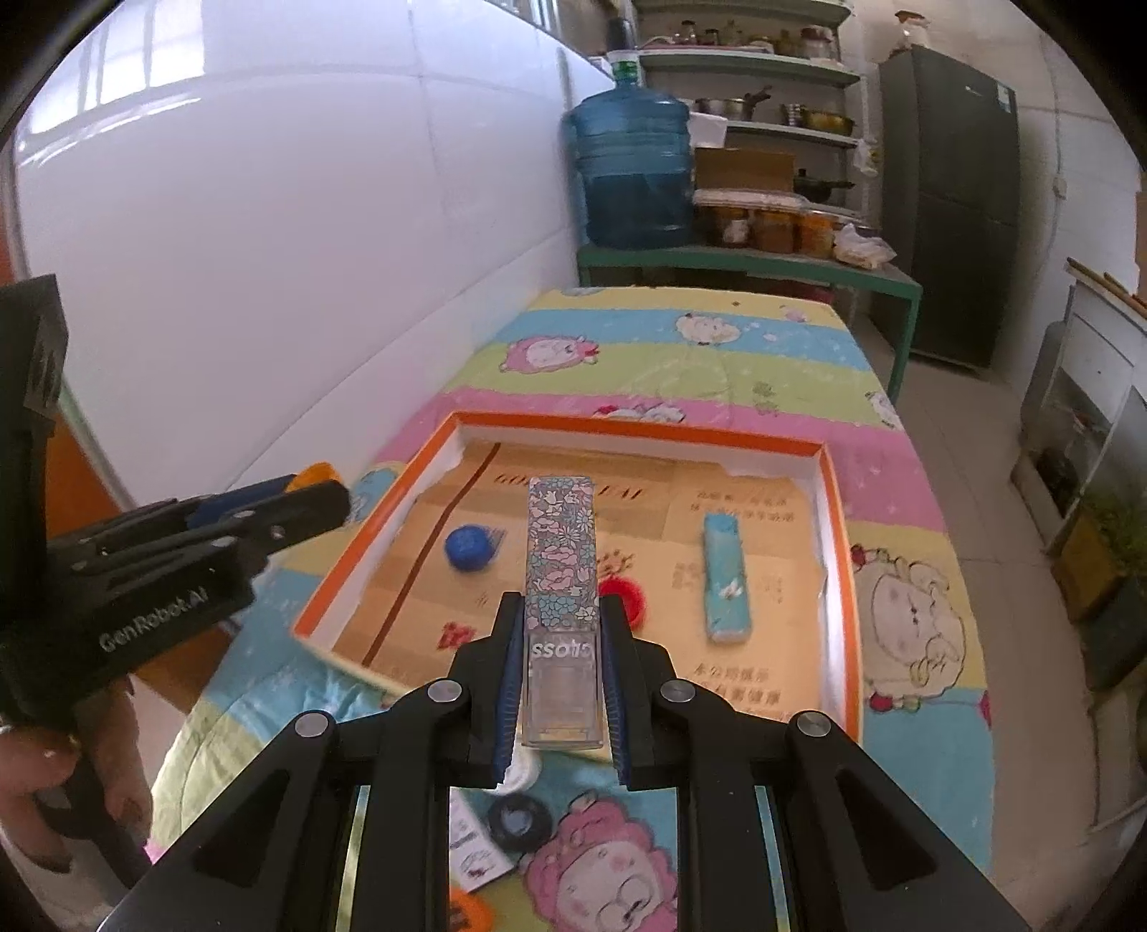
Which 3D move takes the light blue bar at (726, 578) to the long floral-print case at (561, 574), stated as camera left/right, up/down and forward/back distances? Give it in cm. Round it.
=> 9 cm left, 3 cm up and 11 cm back
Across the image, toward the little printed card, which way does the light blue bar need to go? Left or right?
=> left
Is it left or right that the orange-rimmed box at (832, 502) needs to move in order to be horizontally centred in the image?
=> left
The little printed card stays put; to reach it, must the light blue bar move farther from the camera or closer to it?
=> closer
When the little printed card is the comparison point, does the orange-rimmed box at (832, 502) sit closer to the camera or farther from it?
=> farther
